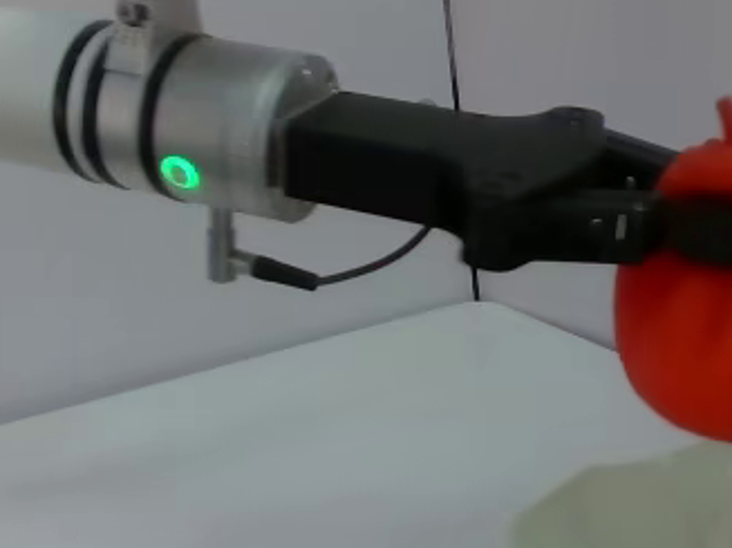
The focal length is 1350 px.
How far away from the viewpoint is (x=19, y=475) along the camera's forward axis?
0.811 meters

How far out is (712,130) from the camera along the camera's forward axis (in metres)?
0.766

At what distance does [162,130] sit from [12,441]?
471mm

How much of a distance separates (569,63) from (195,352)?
0.326 metres

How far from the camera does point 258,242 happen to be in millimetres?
960

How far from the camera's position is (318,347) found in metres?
0.969

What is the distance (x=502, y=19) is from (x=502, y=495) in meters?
0.359

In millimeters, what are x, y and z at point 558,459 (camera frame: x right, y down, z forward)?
(106, 102, 742)

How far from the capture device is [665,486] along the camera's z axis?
1.935 ft

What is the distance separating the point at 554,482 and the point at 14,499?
30.9 cm

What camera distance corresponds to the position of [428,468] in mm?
748

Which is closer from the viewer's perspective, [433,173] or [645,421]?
[433,173]

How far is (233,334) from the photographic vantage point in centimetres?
96.9

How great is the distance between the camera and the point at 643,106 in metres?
0.815

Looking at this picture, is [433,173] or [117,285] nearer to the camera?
[433,173]

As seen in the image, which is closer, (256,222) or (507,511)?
(507,511)

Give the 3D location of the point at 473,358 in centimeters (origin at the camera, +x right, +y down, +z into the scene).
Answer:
(7.2, 5.7, 91.1)

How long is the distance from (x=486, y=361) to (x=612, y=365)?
0.277 ft

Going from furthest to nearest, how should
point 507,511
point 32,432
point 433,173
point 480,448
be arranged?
point 32,432 → point 480,448 → point 507,511 → point 433,173

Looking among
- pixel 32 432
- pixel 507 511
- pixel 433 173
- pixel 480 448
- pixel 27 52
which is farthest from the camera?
pixel 32 432

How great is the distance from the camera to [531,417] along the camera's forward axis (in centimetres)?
80.1

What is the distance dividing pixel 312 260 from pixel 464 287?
5.06 inches

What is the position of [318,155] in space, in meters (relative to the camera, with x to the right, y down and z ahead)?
(-0.015, -0.038, 0.436)
